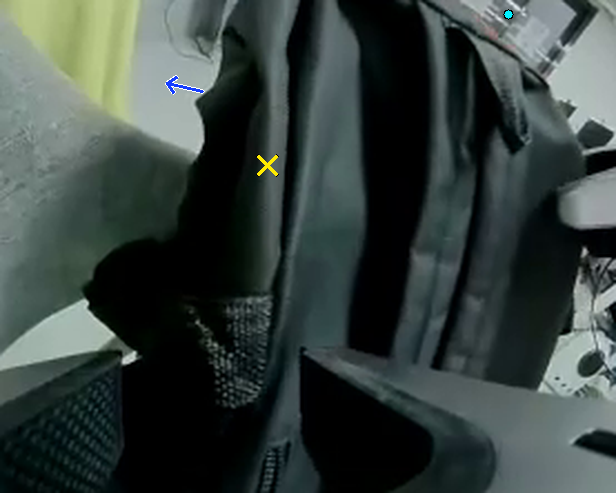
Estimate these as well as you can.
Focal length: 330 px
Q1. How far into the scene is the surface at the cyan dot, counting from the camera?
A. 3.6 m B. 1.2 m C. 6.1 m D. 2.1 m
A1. A

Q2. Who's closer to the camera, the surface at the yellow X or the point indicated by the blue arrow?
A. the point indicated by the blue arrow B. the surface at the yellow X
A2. B

